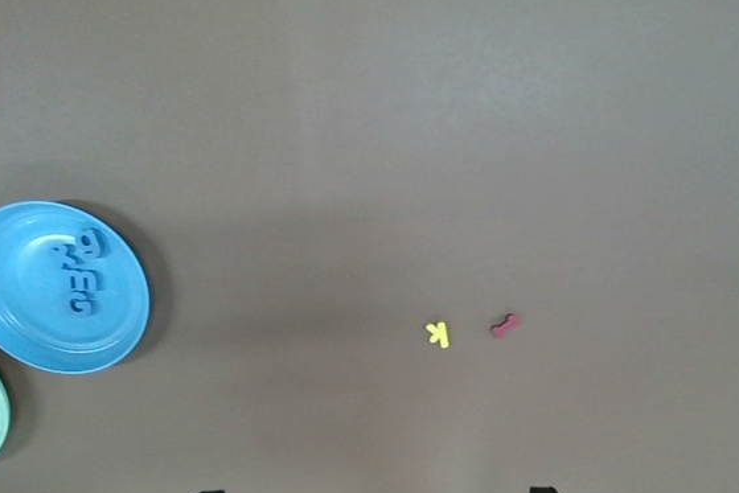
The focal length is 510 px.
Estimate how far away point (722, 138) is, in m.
0.564
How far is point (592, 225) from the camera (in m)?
0.589
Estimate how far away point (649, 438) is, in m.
0.688
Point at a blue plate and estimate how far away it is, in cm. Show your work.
Pixel: (68, 286)
Edge pixels: (68, 206), (68, 373)
Size in the image = 373 − 206 = 167 px
Actual size ≈ 19.5 cm
Depth = focal length × actual size / size in the image = 510 × 19.5 / 167 = 59.6 cm
